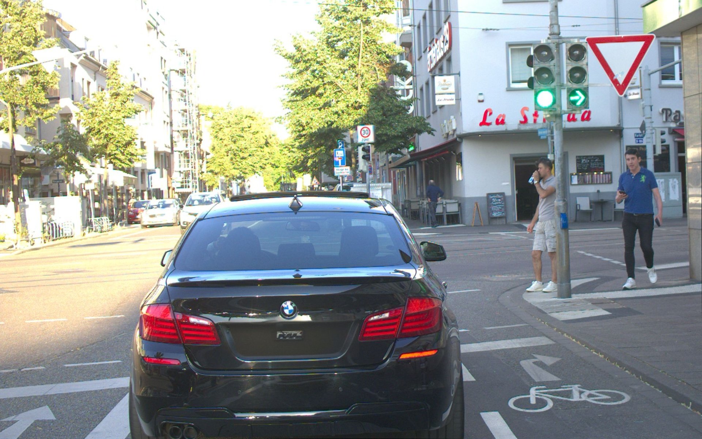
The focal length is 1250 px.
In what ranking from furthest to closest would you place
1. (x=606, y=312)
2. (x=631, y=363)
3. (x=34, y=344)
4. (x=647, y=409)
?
(x=606, y=312) > (x=34, y=344) > (x=631, y=363) > (x=647, y=409)

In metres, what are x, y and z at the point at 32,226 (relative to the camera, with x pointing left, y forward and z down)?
(10.80, 42.80, 0.39)

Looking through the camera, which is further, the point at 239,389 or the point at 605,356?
the point at 605,356

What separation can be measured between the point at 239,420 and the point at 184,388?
31 centimetres

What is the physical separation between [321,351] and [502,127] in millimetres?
38706

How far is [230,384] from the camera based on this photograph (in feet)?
20.0

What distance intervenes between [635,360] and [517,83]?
3504 centimetres

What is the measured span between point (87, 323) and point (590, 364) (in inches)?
267

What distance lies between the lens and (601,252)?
24028 mm

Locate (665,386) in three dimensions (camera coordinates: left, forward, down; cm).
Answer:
(-221, 875, 119)

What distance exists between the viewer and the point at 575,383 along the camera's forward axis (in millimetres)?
9263

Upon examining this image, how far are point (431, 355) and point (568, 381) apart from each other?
3.47 m

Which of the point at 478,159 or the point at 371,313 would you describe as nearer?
the point at 371,313

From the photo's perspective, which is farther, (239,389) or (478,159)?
(478,159)

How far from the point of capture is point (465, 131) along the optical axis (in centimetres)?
4697

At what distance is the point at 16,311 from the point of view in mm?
15934

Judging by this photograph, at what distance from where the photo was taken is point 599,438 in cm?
738

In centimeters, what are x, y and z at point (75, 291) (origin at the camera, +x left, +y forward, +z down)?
(405, 1859, 113)

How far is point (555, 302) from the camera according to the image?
15.2 metres

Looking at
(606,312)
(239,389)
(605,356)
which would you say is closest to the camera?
(239,389)

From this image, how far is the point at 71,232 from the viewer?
47.3m

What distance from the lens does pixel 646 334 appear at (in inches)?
459

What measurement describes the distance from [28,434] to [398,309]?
10.1ft
